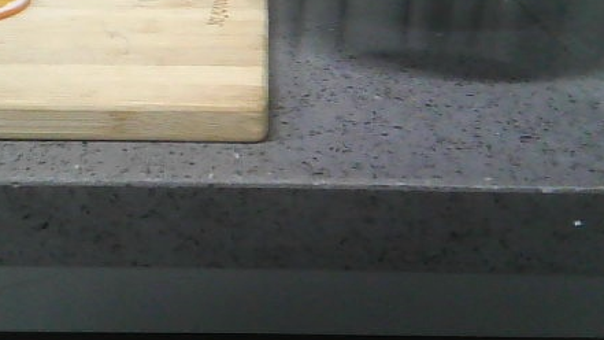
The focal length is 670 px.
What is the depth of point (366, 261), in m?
0.26
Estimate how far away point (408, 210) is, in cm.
24.5
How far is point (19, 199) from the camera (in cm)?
24.6
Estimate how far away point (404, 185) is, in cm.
24.3
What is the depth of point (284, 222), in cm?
24.8
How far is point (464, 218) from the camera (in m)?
0.25
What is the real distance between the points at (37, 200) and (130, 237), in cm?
3.7
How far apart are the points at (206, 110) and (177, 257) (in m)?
0.06
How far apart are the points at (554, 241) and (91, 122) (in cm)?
18.0
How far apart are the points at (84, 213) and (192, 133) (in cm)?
5.0
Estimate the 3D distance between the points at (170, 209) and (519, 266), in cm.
13.3
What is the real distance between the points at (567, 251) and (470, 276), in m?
0.05
